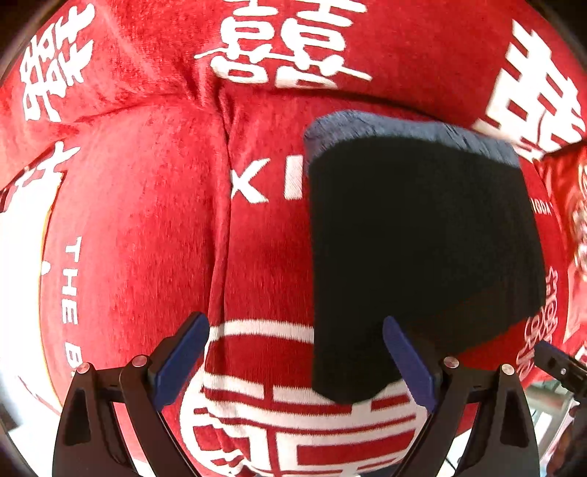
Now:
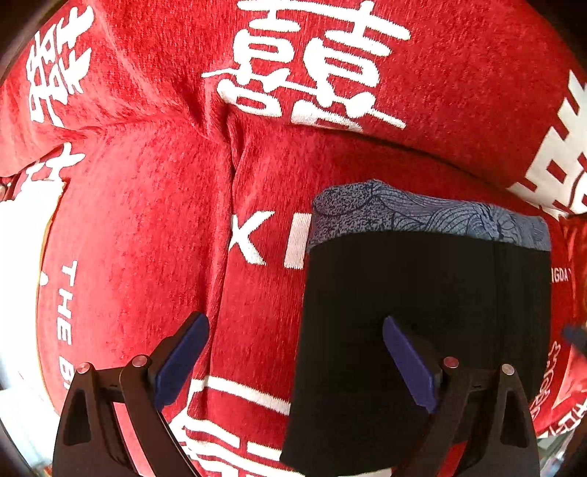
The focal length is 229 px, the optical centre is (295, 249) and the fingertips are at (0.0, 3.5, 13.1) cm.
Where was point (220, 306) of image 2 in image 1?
[229, 247]
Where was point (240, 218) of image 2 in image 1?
[239, 170]
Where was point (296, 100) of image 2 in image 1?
[278, 67]
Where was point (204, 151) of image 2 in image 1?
[198, 123]
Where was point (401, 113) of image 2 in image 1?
[367, 68]
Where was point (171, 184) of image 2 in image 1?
[171, 151]
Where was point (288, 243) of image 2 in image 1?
[285, 179]
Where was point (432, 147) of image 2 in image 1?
[398, 94]
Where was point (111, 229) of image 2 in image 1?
[116, 198]
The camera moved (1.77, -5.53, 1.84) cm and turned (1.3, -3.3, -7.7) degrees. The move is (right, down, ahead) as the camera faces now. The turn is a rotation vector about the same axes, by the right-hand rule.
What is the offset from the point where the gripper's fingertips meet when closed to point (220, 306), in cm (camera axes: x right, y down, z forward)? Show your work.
Same point in image 1: (229, 247)
Lens distortion: small
Corrected for the turn = (229, 247) rotated by (-1.3, 3.3, 7.7) degrees = (244, 244)
Shift in y = 244 - 306 = -62 px
Pixels from centre = 244 - 249 = -5 px
Depth = (focal length × move down - pixels from centre × move ahead) / shift = (229 × (-5.53) - (-5) × 1.84) / (-62) = (-1266.37 - (-9.2)) / (-62) = -1257.17 / (-62) = 20.3 cm
Right of the camera ≈ -7.1 cm
Down from the camera ≈ 5.4 cm
Offset = (right, down, depth) - fingertips = (-7.1, 5.4, 20.3) - (0.0, 3.5, 13.1) = (-7.1, 1.9, 7.2) cm
Between the fingers? no
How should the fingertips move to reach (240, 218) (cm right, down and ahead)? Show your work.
Same point in image 1: (239, 170)
Lens distortion: too large to triangulate
Estimated depth ≈ 21.1 cm
Right of the camera = (x - centre x) × depth / focal length = (240 - 295) × 21.1 / 229 = -5.1 cm
Down from the camera = (y - centre y) × depth / focal length = (218 - 249) × 21.1 / 229 = -2.9 cm
Offset = (right, down, depth) - fingertips = (-5.1, -2.9, 21.1) - (0.0, 3.5, 13.1) = (-5.1, -6.4, 8.0) cm
Between the fingers? no
